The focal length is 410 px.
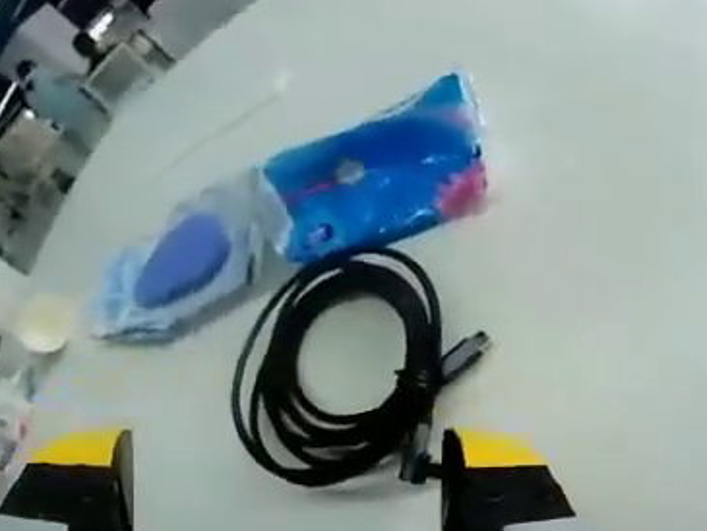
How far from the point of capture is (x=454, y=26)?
29.6cm

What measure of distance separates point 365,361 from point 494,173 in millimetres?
116

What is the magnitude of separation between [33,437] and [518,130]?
0.535 metres

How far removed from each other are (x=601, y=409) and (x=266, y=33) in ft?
2.159

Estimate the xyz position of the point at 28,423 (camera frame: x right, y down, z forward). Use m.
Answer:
(-0.379, 0.201, 0.349)

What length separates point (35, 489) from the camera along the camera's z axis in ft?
0.191

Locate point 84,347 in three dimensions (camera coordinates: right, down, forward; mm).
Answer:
(-278, 91, 356)

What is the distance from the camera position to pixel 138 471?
0.221 meters

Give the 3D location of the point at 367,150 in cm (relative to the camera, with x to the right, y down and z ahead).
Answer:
(0.9, -6.8, 23.5)

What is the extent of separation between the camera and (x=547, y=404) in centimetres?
13.6

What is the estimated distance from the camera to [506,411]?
143 millimetres

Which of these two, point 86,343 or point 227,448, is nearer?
point 227,448

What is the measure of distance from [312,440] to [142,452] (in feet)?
0.474

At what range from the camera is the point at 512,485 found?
8.3cm

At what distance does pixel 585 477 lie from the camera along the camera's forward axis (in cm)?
11.3

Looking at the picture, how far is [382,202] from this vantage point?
0.226m

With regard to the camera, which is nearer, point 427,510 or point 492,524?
point 492,524

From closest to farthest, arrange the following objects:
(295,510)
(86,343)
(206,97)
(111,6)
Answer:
(295,510) → (86,343) → (206,97) → (111,6)

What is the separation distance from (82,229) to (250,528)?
0.632 metres

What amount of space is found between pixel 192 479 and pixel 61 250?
2.079 ft

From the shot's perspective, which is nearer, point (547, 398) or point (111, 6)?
point (547, 398)

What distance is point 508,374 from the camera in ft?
0.494

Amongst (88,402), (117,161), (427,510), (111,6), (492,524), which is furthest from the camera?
(111,6)
